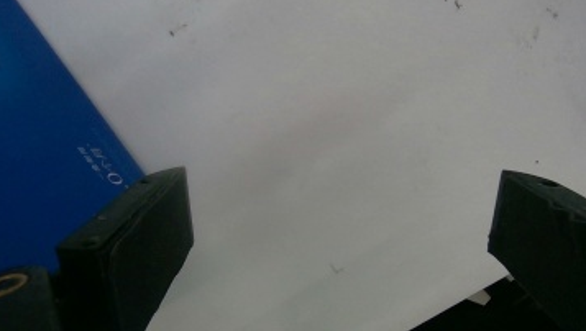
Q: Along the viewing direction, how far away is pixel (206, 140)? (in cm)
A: 20.0
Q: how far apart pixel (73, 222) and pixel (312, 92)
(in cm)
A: 12.7
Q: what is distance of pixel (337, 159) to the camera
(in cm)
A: 20.0
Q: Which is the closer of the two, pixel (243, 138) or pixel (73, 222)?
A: pixel (73, 222)
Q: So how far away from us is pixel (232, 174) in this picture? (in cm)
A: 20.3
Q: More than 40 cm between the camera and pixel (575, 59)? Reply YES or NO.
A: NO
